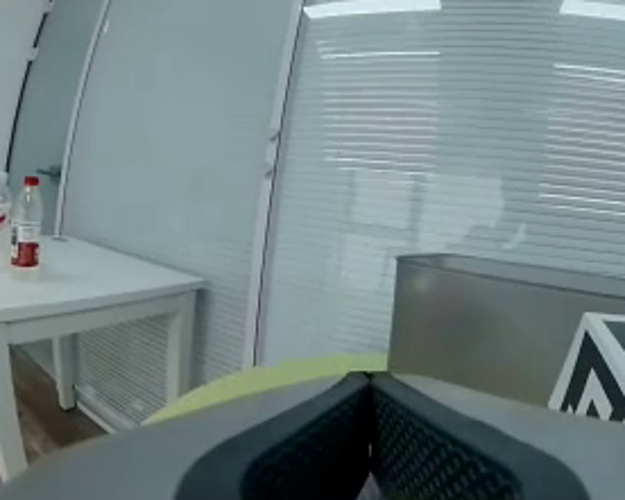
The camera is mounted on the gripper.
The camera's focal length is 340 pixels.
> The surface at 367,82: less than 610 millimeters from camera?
No
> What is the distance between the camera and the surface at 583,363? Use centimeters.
The camera is 12.0 centimeters from the surface at 583,363.
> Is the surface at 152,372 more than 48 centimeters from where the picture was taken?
Yes
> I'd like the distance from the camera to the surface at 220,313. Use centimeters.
Somewhere near 97.7 centimeters.
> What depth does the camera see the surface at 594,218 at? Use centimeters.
Somewhere near 55.9 centimeters.
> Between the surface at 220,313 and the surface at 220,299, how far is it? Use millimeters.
Straight line: 39 millimeters.
